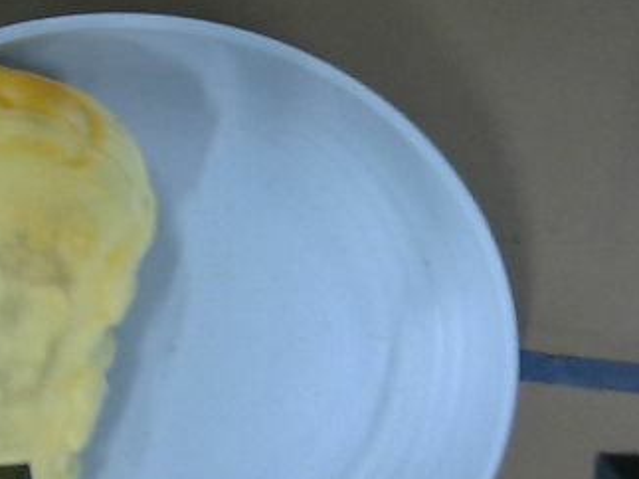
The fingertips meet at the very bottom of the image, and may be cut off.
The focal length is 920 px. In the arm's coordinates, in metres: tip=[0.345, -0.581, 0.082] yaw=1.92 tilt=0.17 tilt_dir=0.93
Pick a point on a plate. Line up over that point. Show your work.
Plate: at (295, 454)
Where the gripper would land: (252, 284)
Error right in the picture ≈ 0.012 m
Error up in the picture ≈ -0.053 m
Picture right, in the arm's axes = (cos(yaw), sin(yaw)) = (cos(1.92), sin(1.92)) = (-0.342, 0.940)
Picture up, in the arm's axes = (-sin(yaw), cos(yaw)) = (-0.940, -0.342)
Move = error right * picture right + error up * picture up = 0.012 * (-0.342, 0.940) + (-0.053) * (-0.940, -0.342) = (0.046, 0.029) m
New position = tip + move = (0.345, -0.581) + (0.046, 0.029) = (0.391, -0.552) m
Distance to move = sqrt(0.046^2 + 0.029^2) = 0.054 m
Lined up to begin with (within 0.02 m)? 0.054 >= 0.02, so no
